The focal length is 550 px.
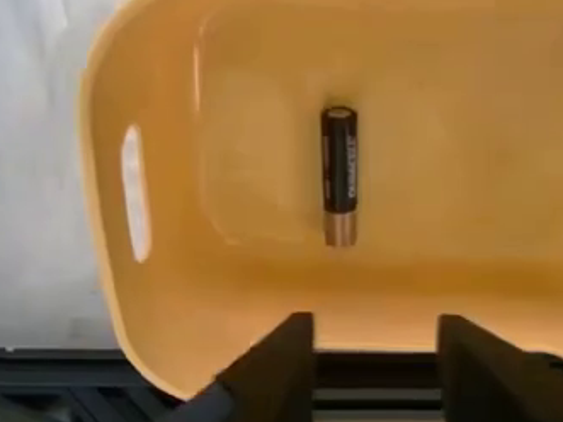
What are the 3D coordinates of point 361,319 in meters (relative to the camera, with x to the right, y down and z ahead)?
(0.025, 0.034, 0.170)

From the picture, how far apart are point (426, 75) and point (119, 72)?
0.091 meters

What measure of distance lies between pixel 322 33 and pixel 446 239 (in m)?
0.080

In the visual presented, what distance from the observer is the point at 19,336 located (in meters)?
0.215

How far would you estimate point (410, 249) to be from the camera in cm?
18.9

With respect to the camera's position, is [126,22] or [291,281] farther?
[291,281]

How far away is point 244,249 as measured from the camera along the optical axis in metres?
0.188

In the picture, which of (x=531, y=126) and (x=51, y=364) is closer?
(x=531, y=126)

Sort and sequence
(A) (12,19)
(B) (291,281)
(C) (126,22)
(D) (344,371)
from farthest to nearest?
(D) (344,371)
(B) (291,281)
(A) (12,19)
(C) (126,22)

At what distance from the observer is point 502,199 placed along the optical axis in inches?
7.03

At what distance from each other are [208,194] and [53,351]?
0.097 meters

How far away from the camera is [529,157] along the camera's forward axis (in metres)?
0.171

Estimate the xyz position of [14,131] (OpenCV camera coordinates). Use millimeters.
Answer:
(-81, -24, 173)

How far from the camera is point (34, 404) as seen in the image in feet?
0.690

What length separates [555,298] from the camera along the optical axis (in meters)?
0.167

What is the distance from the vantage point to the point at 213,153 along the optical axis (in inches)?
6.77

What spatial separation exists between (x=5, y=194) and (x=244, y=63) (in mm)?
91

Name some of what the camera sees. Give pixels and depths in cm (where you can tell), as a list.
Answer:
- yellow tray (477, 315)
- battery (341, 177): 16.8 cm
